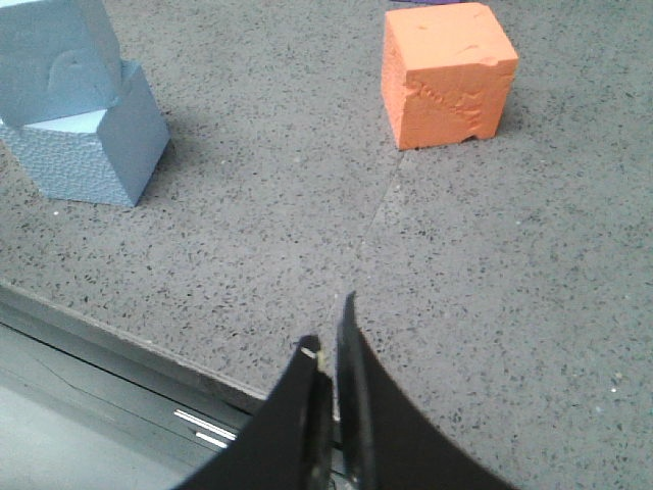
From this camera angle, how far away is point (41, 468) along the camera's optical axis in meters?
0.93

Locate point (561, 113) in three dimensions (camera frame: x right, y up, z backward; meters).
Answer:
(0.157, 0.079, -0.334)

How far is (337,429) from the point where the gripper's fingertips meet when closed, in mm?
21

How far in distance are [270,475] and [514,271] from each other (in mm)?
228

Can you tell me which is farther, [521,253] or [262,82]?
[262,82]

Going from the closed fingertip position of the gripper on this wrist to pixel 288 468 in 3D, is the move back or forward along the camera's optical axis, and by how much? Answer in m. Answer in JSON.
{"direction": "back", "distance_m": 0.051}

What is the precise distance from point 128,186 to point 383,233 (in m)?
0.15

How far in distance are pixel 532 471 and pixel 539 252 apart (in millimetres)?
111

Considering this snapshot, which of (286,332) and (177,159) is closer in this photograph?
(286,332)

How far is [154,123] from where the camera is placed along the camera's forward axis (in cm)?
31.4

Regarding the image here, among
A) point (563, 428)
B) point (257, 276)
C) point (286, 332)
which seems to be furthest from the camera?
point (257, 276)

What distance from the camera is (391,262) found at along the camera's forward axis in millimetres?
271

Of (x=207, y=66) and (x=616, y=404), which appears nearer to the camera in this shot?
(x=616, y=404)

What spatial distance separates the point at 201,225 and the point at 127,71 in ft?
0.31

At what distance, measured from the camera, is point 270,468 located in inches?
2.57

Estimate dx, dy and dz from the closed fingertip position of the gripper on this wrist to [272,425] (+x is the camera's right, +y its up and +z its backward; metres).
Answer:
(-0.011, 0.003, 0.040)

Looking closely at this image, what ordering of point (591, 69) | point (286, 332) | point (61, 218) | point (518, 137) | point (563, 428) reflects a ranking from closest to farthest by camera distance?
point (563, 428), point (286, 332), point (61, 218), point (518, 137), point (591, 69)

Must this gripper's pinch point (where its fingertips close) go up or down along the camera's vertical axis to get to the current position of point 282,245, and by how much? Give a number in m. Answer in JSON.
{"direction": "up", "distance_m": 0.025}

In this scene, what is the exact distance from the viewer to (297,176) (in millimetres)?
312

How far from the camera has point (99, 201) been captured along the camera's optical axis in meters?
0.30

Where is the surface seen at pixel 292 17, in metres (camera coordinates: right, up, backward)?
(-0.026, 0.177, -0.417)

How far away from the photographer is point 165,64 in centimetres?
38.7

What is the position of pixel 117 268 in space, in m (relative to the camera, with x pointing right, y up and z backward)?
(-0.113, -0.020, -0.277)

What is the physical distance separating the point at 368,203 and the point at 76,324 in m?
0.17

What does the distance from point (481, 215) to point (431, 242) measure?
0.114 ft

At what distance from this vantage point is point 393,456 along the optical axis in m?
0.07

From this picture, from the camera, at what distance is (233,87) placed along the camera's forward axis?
367 millimetres
